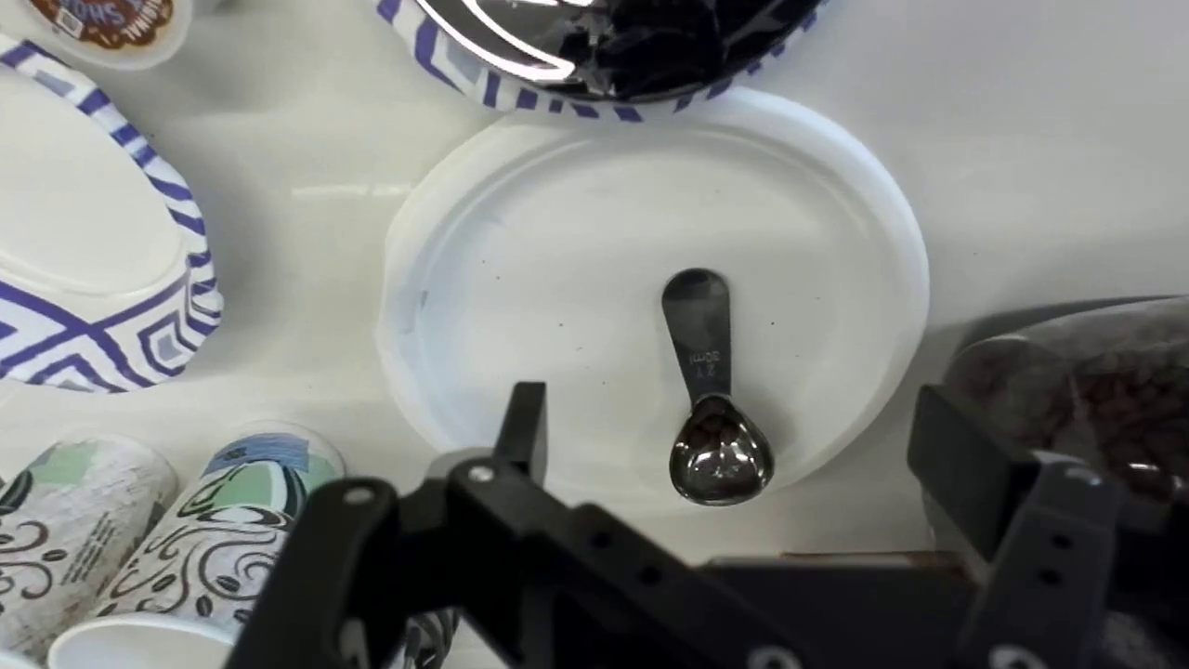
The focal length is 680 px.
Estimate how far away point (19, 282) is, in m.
0.278
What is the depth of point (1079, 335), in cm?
24.2
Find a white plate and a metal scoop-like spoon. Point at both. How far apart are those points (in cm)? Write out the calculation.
White plate: at (520, 251), depth ≈ 27.7 cm
Metal scoop-like spoon: at (701, 335), depth ≈ 29.7 cm
Gap in the image plane ≈ 8.4 cm
Depth gap = 29.7 − 27.7 = 2.0 cm
Distance = √(gap in the image plane² + depth gap²) = √(8.4² + 2.0²) = 8.6 cm
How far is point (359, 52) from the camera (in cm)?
23.2
